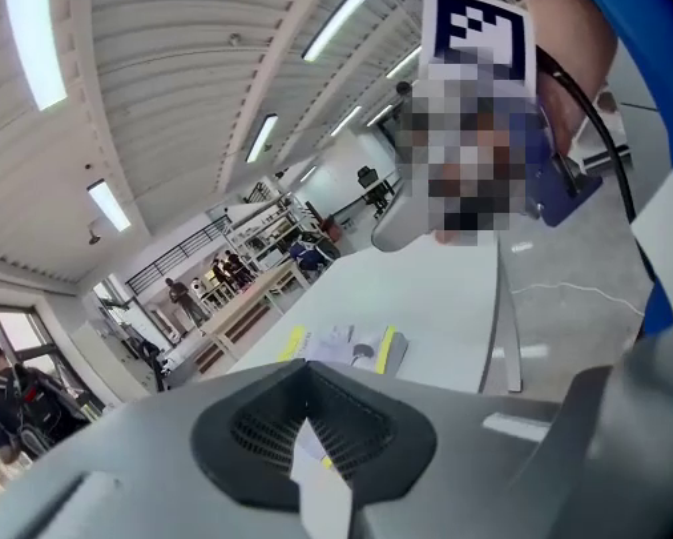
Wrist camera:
### How far does the camera sit from the spot at (228, 131)? Reply in plain English.
From the look of it, the spot at (228, 131) is 2.43 m from the camera.

### Give me the depth of the spot at (244, 143). Reply in plain English.
The spot at (244, 143) lies at roughly 2.97 m from the camera.

### If you stretched a string from the spot at (442, 369) straight to the spot at (228, 131), how long would it be? Reply in plain English.
distance from the spot at (442, 369) to the spot at (228, 131) is roughly 3.62 m

### How far away does the spot at (271, 117) sit from the point where this was shot? Reply in plain English.
The spot at (271, 117) is at a depth of 2.37 m.

### Not the pixel distance, the real one: how far is the spot at (170, 216) from the spot at (462, 312)? Reply in plain English.
The estimated distance from the spot at (462, 312) to the spot at (170, 216) is 4.77 m.

### Estimate how far from the lens the spot at (462, 312) is. Reply in plain English.
From the look of it, the spot at (462, 312) is 0.26 m from the camera.

### Estimate the depth separation of the spot at (170, 216) relative to the spot at (181, 186). Reply in plain English.
Taking the spot at (181, 186) as the reference, the spot at (170, 216) is farther away by 0.48 m.

